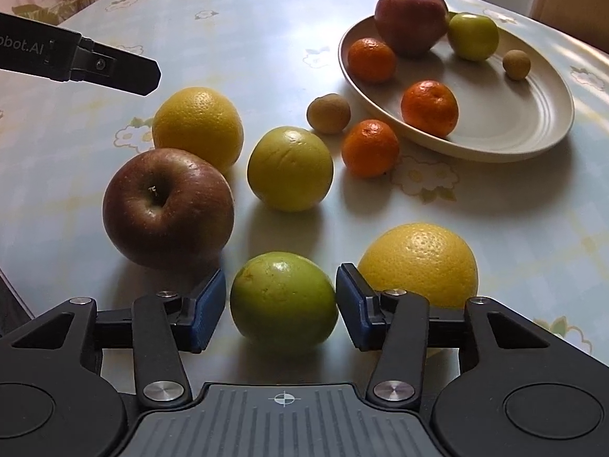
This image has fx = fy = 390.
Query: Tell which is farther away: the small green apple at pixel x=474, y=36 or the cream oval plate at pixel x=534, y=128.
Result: The small green apple.
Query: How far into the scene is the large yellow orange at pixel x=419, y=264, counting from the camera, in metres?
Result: 0.153 metres.
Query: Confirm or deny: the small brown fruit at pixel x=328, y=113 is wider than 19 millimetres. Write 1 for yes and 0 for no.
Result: 1
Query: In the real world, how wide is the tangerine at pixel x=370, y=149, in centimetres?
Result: 3.5 centimetres.
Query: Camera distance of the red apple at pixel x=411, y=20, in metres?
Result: 0.283 metres.
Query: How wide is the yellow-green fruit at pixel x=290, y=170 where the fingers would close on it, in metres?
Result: 0.046 metres.
